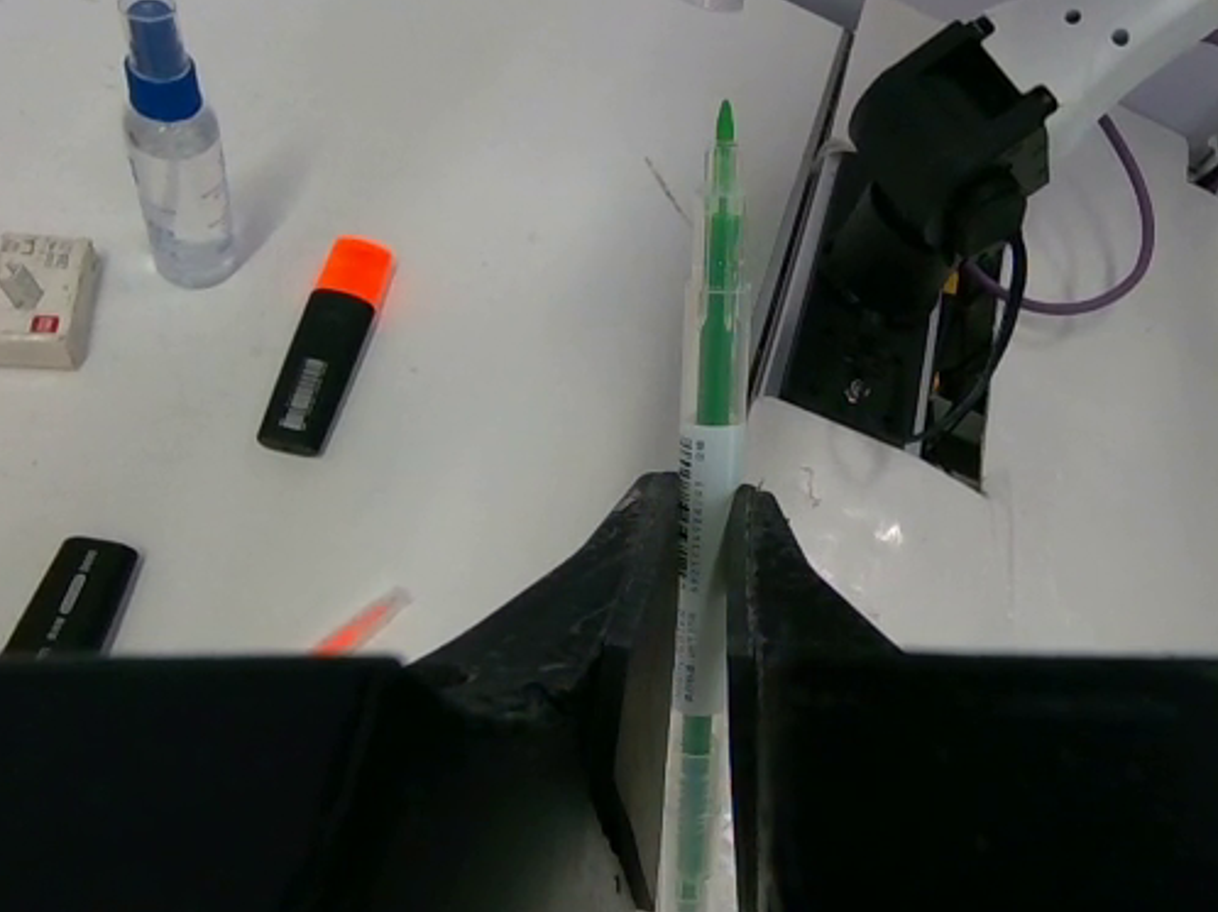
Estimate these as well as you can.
the white eraser located at 40,304 observed depth - 362mm
depth at the orange-ended highlighter located at 355,279 - 415mm
required jaw opening for the orange-ended highlighter located at 355,279 - 26mm
